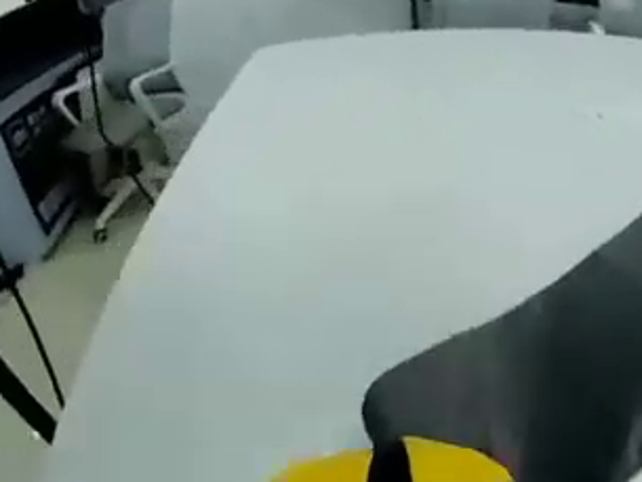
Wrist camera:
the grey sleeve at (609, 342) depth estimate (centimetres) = 20
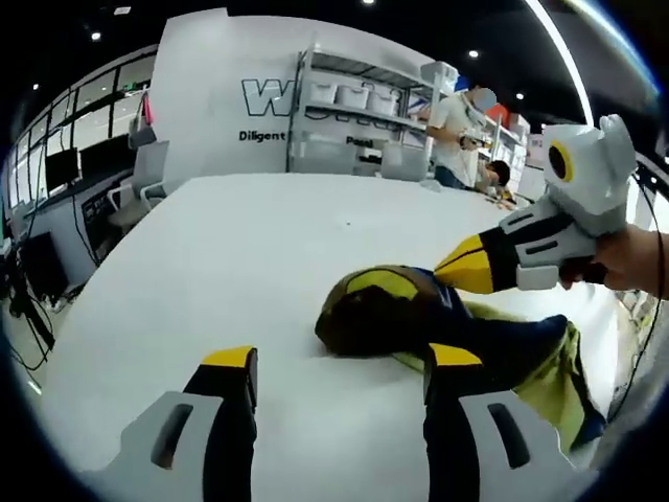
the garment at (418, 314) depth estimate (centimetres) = 14
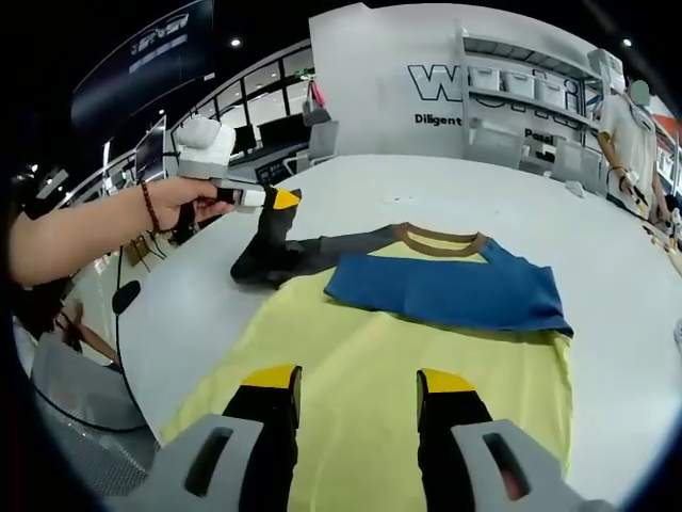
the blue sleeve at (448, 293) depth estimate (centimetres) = 23
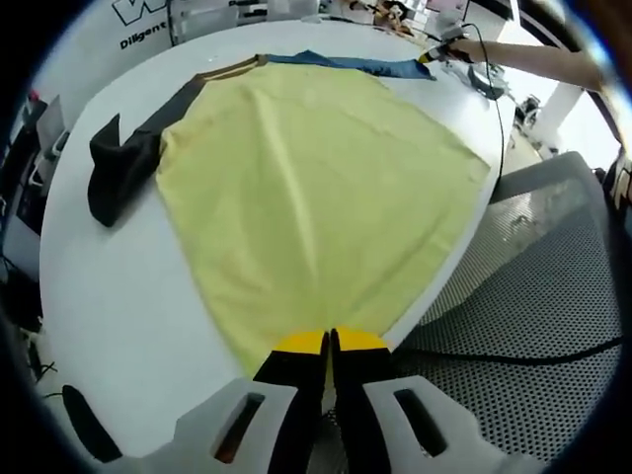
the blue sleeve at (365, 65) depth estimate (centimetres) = 30
